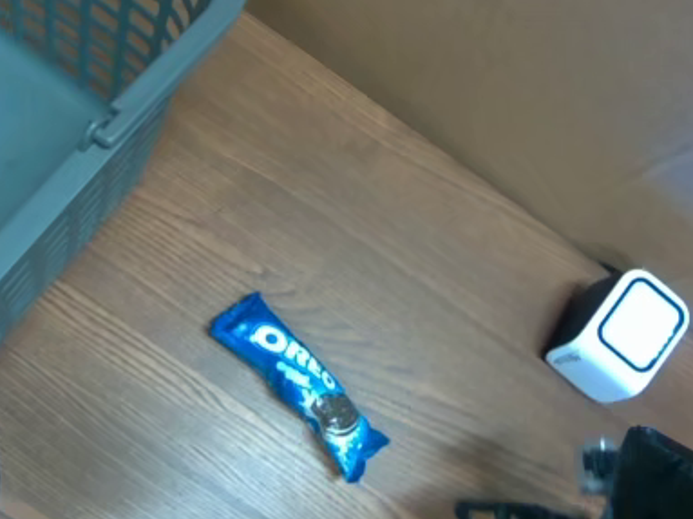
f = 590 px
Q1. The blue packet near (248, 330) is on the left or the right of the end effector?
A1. Left, no doubt.

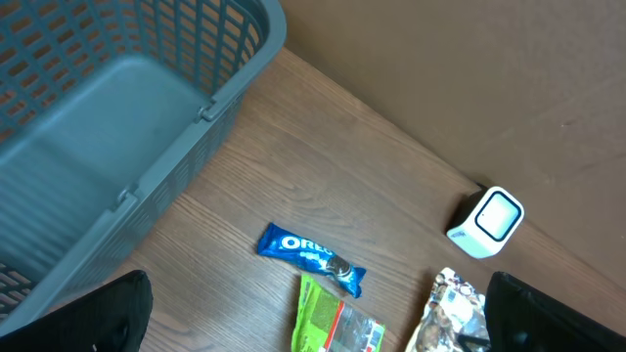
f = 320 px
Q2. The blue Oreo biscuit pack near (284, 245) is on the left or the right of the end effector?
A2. Left, no doubt.

